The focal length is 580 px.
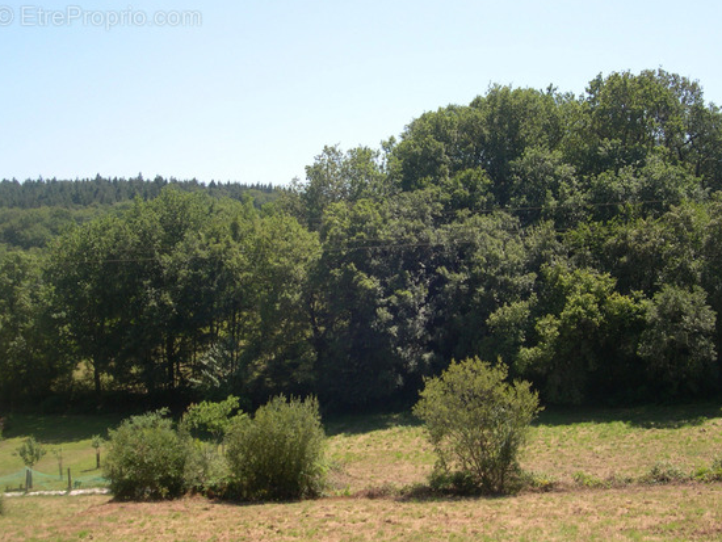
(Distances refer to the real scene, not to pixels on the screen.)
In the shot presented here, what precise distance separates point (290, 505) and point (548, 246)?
73.8 feet

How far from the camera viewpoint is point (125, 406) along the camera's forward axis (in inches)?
1793

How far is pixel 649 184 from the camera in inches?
1441

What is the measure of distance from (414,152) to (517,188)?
8549 mm

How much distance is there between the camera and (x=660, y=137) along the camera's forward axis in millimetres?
43081

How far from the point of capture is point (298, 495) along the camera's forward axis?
2289cm

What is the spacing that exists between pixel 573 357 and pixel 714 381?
7218 mm

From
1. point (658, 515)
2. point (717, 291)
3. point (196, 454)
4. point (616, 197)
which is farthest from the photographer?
point (616, 197)

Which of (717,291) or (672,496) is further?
(717,291)

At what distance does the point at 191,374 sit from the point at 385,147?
25279mm

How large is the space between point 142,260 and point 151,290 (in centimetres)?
293

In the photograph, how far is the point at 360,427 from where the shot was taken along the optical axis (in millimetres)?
34737

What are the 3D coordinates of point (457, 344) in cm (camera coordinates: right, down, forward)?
(603, 459, 3599)

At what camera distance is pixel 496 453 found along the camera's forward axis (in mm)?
20797

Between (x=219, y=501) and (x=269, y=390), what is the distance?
638 inches

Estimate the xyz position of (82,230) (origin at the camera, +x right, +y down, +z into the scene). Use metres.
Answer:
(-21.92, -3.20, 45.84)

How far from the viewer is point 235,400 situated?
30.3 m

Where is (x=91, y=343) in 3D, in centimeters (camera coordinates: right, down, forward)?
(-2053, 549, 4439)

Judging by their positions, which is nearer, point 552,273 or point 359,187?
point 552,273

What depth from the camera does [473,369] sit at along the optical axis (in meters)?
22.3

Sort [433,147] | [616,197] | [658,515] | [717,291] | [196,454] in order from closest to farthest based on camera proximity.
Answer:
[658,515]
[196,454]
[717,291]
[616,197]
[433,147]

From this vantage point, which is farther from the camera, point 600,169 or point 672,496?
point 600,169

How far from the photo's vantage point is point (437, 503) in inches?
801
